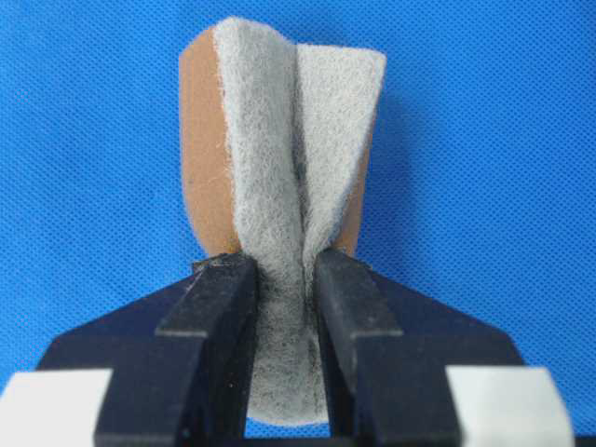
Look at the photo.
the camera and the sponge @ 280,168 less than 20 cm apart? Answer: Yes.
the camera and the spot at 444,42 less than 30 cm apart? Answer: Yes.
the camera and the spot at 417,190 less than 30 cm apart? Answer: Yes.
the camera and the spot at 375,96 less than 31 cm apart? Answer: Yes.
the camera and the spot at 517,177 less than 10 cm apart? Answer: No.
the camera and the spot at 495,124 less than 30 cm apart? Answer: Yes.
